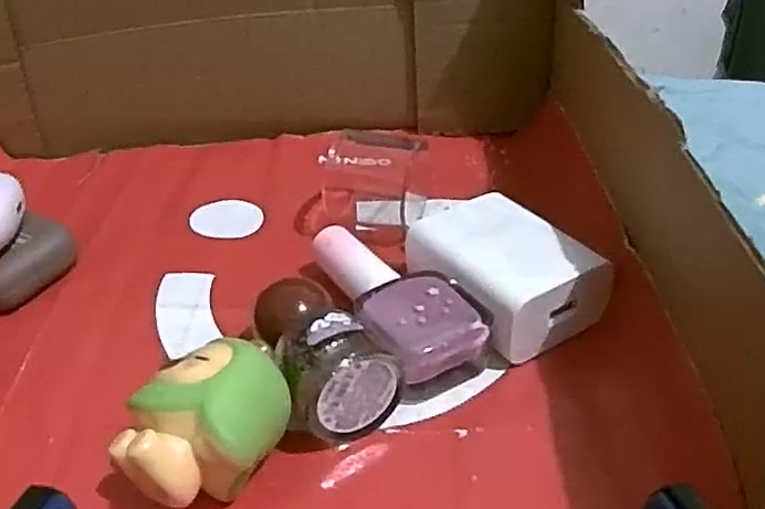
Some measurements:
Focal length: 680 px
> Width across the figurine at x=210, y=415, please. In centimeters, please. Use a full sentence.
The figurine at x=210, y=415 is roughly 3.3 centimeters across.
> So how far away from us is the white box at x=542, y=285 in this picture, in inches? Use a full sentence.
The white box at x=542, y=285 appears at a camera distance of 7.8 inches.
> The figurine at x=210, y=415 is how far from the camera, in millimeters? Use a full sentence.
Looking through the camera, the figurine at x=210, y=415 is about 154 millimeters away.
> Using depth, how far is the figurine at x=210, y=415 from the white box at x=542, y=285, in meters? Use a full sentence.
As the crow flies, the figurine at x=210, y=415 to the white box at x=542, y=285 is 0.105 meters.
